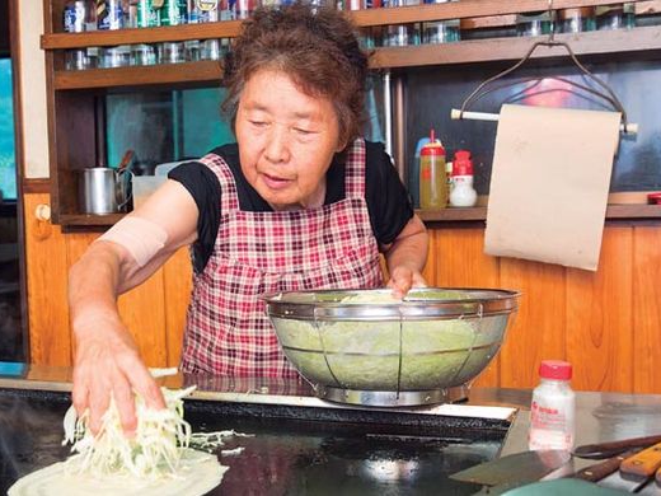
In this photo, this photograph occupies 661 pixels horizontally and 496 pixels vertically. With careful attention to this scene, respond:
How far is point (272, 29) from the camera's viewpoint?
5.54ft

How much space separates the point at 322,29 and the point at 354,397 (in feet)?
2.48

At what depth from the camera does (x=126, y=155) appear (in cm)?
329

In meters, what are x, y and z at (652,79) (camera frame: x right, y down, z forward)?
(1.07, -0.56, 2.90)

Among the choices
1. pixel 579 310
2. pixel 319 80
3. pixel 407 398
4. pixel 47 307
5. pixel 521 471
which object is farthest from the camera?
pixel 47 307

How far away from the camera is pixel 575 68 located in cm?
296

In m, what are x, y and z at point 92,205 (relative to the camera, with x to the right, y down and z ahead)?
(-0.89, -0.16, 3.15)

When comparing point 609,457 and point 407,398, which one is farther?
point 407,398

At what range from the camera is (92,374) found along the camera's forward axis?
3.63 ft

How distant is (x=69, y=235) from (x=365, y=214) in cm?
165

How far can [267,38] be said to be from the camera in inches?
66.0

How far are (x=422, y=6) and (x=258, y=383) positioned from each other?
1.51 metres

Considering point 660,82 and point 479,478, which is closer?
point 479,478

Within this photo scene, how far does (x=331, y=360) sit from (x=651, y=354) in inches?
67.1

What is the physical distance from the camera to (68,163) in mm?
3176

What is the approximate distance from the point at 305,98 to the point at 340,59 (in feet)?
0.42

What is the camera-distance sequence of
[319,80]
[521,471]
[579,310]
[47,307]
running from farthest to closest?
[47,307], [579,310], [319,80], [521,471]

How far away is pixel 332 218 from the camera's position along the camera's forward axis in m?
1.91

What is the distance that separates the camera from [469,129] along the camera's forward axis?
10.1 ft

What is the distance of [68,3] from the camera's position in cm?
313

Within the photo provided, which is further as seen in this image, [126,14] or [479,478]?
[126,14]

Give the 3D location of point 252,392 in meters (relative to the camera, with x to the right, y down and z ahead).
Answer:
(-0.14, 0.26, 1.53)

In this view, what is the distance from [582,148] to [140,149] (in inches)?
69.2
